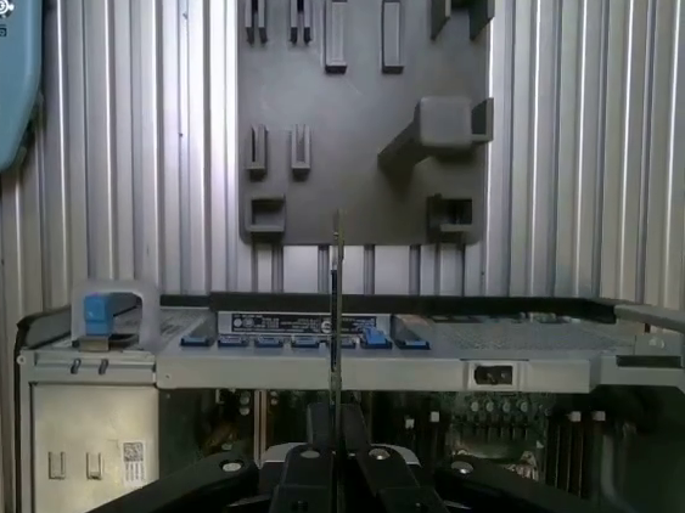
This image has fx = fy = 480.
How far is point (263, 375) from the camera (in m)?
0.24
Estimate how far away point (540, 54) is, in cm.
40.6
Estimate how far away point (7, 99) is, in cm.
36.2
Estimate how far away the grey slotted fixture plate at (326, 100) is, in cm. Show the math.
Physical size ≈ 20.0 cm
Edge pixels: (239, 110), (492, 110)
Apparent size = 492 − 239 = 253 px
Depth = focal length × physical size / apparent size = 480 × 20.0 / 253 = 37.9 cm
